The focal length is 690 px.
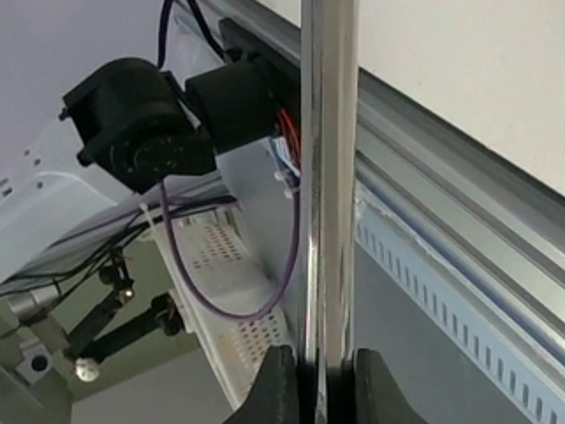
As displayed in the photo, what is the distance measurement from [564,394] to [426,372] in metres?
0.174

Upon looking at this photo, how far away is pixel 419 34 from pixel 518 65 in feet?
0.233

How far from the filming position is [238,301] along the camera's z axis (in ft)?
2.831

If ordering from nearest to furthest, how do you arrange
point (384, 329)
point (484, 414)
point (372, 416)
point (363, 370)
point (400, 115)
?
1. point (372, 416)
2. point (363, 370)
3. point (400, 115)
4. point (484, 414)
5. point (384, 329)

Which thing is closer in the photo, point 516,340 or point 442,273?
point 516,340

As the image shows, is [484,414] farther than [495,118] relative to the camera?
Yes

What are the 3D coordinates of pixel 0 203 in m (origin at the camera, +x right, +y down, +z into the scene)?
(-0.197, -0.005, 0.503)

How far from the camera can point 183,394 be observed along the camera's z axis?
2.839m

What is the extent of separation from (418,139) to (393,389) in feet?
0.913

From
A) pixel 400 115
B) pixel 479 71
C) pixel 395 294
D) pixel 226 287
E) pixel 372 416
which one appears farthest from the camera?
pixel 226 287

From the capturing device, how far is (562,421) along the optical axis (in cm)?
33.2

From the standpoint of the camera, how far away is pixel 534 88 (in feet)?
0.868

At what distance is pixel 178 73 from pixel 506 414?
0.599 m

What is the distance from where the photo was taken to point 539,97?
26.3cm

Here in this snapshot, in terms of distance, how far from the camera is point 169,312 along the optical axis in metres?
1.577

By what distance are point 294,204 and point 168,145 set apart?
0.167m

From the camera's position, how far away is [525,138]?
281mm

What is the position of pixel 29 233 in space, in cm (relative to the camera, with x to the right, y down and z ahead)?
(-18.3, 1.6, 51.7)

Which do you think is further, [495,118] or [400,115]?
[400,115]

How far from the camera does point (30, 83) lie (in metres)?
0.796

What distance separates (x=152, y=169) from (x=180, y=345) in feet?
8.529

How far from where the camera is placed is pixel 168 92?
50.6 centimetres

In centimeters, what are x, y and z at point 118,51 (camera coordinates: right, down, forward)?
(-18.5, -18.1, 81.8)
